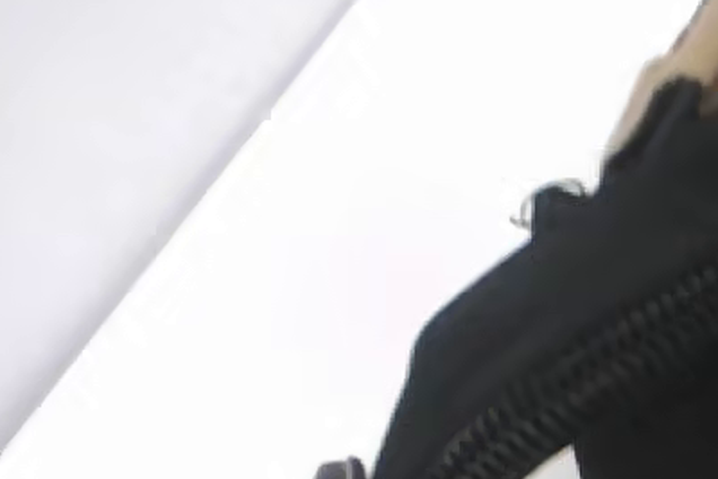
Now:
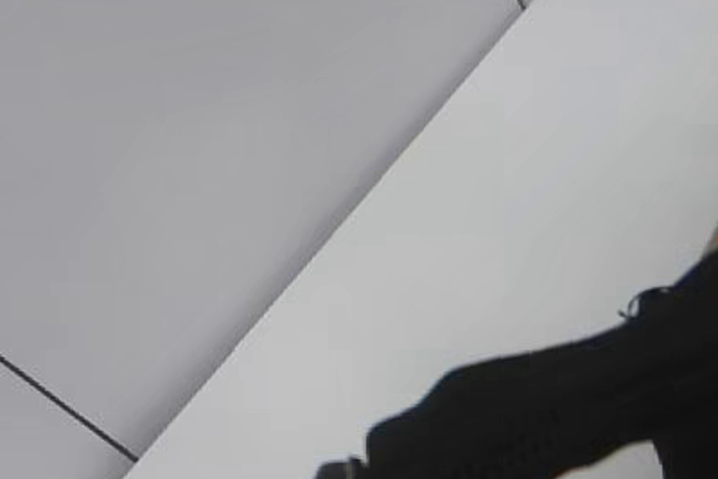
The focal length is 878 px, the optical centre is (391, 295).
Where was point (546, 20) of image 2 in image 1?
out of view
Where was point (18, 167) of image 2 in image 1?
out of view
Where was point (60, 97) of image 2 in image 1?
out of view
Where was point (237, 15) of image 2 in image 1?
out of view
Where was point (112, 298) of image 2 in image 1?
out of view
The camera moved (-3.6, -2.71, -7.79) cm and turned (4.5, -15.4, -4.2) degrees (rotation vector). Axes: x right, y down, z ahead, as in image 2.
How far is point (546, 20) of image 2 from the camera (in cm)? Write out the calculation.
In image 1: out of view, so can't triangulate
Depth ≈ 51.6 cm
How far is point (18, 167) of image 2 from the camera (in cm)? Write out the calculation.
In image 1: out of view, so can't triangulate
Depth ≈ 38.8 cm
